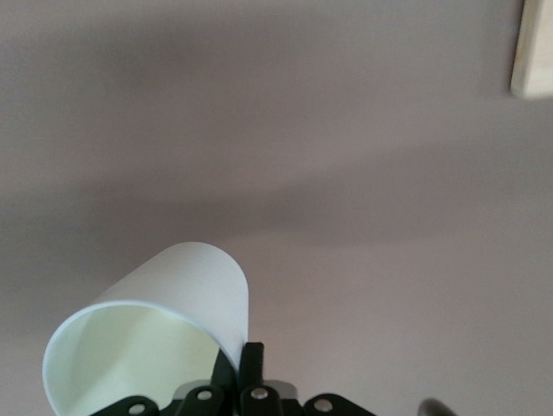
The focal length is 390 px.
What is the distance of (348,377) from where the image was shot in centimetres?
37.7

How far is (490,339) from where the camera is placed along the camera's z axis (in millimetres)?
353

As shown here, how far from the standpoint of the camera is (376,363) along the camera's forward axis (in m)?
0.368

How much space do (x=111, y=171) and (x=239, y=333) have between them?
171mm

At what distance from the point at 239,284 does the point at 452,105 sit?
0.576ft

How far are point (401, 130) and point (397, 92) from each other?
0.025m

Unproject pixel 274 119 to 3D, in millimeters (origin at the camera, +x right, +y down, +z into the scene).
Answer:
(-2, -57, 253)

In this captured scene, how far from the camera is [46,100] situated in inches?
9.60

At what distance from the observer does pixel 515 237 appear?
29.8 cm

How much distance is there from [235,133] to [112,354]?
151mm

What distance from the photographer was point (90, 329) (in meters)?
0.160

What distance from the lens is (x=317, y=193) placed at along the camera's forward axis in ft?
0.914

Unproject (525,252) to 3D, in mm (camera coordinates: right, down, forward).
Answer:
(196, 35, 305)

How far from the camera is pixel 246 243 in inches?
11.75

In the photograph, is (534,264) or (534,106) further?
(534,264)

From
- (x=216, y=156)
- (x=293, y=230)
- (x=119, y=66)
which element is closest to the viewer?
(x=119, y=66)

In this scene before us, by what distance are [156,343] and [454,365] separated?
0.303m

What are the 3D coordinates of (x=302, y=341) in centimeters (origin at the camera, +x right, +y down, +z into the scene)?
(2.4, 12.3, 35.2)

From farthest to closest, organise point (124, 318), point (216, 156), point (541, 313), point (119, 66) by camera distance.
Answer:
point (541, 313), point (216, 156), point (119, 66), point (124, 318)

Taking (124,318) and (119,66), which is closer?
(124,318)

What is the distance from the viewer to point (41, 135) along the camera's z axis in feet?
0.836

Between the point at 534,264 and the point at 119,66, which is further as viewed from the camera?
the point at 534,264

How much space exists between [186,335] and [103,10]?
0.190 metres
